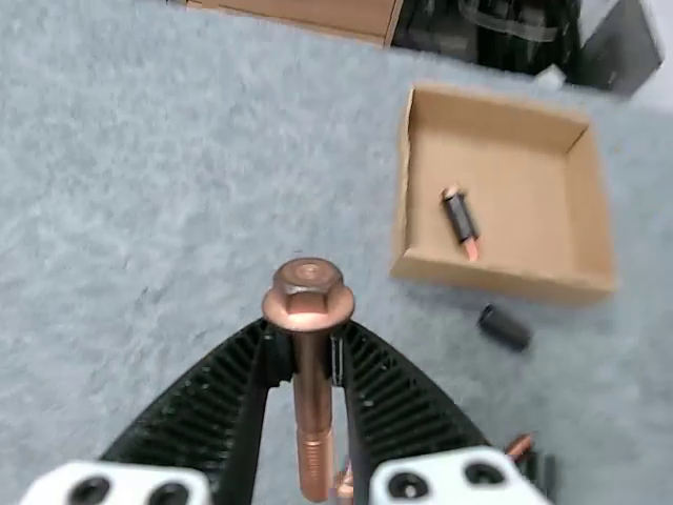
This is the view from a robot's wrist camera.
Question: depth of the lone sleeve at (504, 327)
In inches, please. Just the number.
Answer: 12.7

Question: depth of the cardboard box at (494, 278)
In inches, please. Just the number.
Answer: 12.8

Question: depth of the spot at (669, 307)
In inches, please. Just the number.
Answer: 13.8

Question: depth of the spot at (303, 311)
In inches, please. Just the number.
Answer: 4.7

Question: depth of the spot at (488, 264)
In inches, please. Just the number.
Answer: 12.4

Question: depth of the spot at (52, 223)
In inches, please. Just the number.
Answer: 13.9

